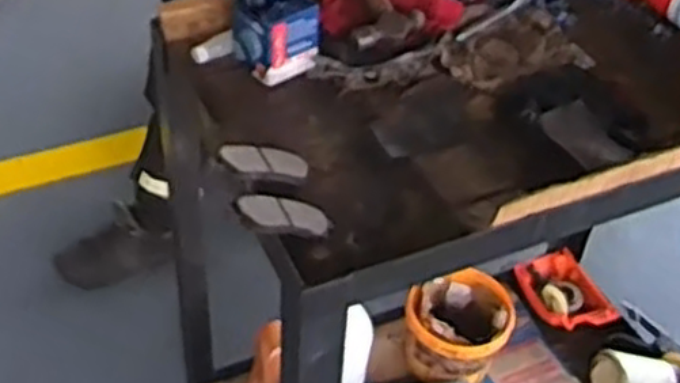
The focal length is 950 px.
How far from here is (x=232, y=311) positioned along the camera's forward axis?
153.1 cm

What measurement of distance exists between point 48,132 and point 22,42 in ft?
0.765

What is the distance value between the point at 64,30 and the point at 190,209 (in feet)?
4.065

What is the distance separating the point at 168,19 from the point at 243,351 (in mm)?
631

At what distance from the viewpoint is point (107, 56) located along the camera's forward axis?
2.383m

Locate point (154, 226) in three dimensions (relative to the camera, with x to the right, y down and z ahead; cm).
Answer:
(-34.3, 6.4, 173.9)

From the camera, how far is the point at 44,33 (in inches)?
93.30

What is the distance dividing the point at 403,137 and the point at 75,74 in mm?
1573

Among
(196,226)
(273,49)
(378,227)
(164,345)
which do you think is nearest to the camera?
(378,227)

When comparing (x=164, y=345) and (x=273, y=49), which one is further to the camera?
(x=164, y=345)

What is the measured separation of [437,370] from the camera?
5.099 ft

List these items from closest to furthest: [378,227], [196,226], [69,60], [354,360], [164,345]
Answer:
[378,227]
[196,226]
[354,360]
[164,345]
[69,60]

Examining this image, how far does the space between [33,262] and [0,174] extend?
29.5 centimetres

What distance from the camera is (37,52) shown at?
2.381m

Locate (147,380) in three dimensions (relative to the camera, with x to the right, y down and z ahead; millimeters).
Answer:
(-340, 334, 1655)

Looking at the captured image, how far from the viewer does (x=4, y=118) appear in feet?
7.894

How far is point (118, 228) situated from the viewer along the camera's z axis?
69.70 inches

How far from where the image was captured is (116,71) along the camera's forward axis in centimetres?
239.1

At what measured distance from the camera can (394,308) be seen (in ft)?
5.262

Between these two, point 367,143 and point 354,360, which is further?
point 354,360

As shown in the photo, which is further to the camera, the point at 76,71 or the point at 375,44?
the point at 76,71

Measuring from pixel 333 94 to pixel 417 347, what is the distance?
63.2 centimetres

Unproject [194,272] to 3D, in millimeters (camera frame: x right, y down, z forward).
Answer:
(-215, 119, 1393)
